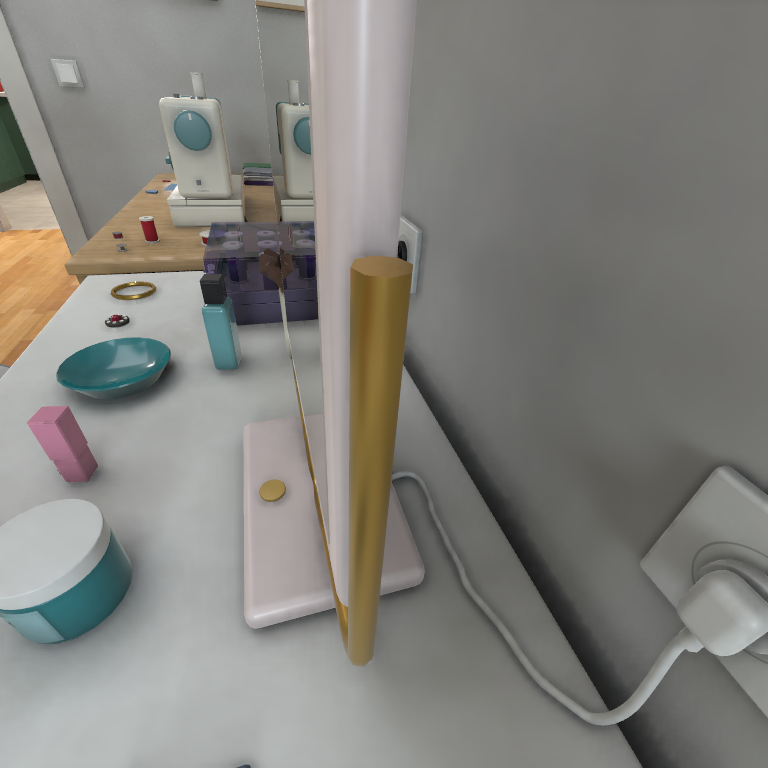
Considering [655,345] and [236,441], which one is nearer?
[655,345]

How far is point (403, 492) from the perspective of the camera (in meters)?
0.37

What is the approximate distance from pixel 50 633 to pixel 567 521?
35.5 centimetres

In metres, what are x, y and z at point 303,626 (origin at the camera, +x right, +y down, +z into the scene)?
(-0.056, 0.169, 0.272)

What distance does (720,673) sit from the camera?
0.648ft

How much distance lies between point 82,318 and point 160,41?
61.34 inches

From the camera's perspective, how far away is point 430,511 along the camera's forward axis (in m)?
0.35

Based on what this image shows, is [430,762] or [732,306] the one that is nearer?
[732,306]

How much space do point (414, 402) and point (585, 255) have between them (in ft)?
0.90

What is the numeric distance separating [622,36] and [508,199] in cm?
11.8

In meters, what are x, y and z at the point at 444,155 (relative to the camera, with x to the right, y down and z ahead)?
(0.064, -0.241, 0.412)

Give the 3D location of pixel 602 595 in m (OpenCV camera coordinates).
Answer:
(0.150, 0.146, 0.269)

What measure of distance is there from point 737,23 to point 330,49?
19.6 centimetres

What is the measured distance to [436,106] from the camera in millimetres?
416

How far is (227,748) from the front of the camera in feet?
0.72

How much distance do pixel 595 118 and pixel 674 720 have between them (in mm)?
353

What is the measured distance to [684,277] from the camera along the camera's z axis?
191mm

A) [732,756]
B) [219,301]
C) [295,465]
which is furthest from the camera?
[219,301]

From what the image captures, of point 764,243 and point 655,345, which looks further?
point 655,345

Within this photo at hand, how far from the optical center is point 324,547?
28.5cm

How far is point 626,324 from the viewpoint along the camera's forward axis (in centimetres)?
22.5

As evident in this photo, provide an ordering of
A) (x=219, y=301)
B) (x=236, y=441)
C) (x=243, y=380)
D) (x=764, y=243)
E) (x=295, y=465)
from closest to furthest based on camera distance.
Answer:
(x=764, y=243) < (x=295, y=465) < (x=236, y=441) < (x=219, y=301) < (x=243, y=380)

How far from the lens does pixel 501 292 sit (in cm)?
34.2
